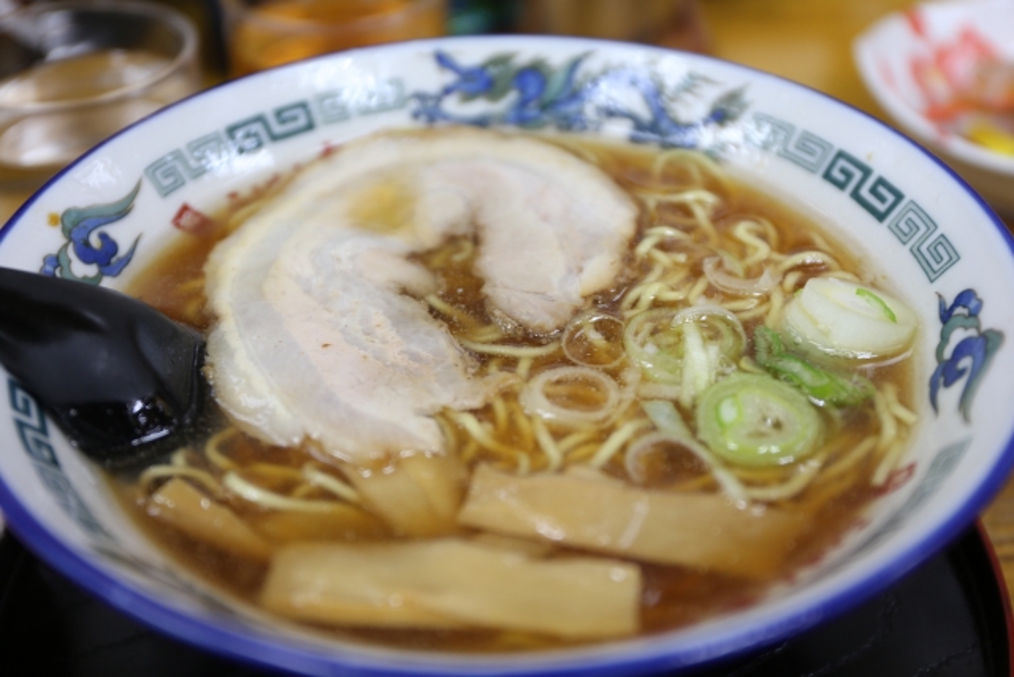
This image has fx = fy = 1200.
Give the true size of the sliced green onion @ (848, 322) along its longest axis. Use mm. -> 25 millimeters
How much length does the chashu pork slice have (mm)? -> 90 millimeters
